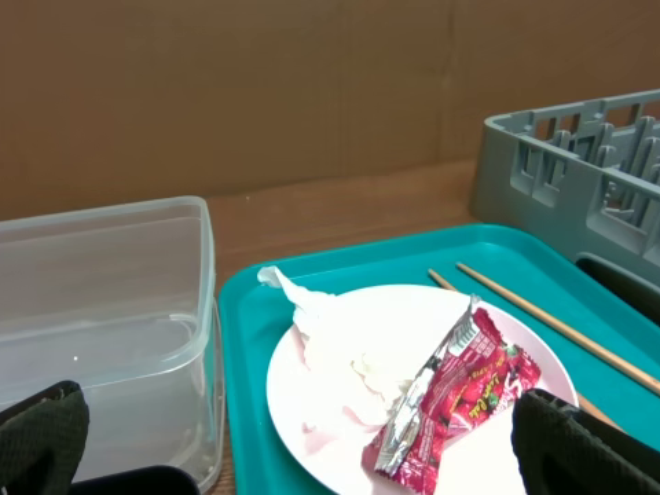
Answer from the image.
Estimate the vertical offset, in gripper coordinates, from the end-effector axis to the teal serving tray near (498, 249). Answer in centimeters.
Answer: down: 11.9 centimeters
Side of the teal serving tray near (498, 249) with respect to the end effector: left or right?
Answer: right
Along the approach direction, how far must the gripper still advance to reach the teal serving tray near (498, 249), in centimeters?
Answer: 31.9 centimeters
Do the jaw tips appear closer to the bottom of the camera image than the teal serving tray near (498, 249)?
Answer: yes
